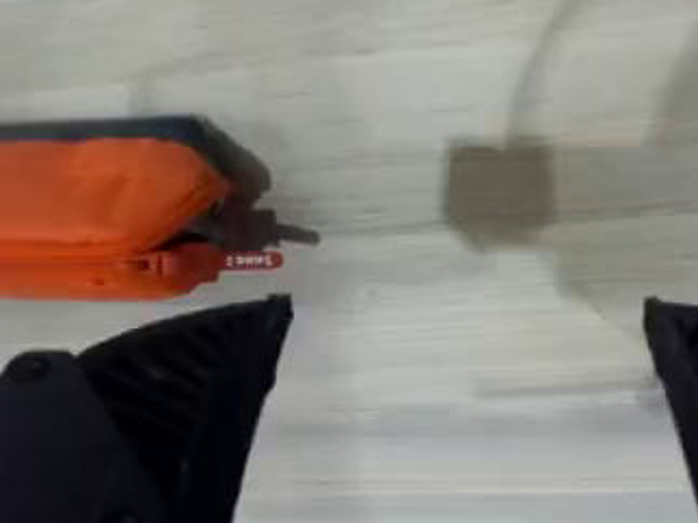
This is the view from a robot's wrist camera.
direct distance the red pull tag at (245, 260)–the spot at (132, 193):
8 cm
direct distance the spot at (42, 269)–the spot at (526, 225):
22 cm
direct distance the spot at (636, 96)–the spot at (567, 428):
17 cm
direct distance the spot at (70, 98)–the spot at (625, 336):
31 cm
the spot at (636, 96) distance from viewpoint:
35 cm
the red pull tag at (245, 260) depth from viewpoint:
43 cm
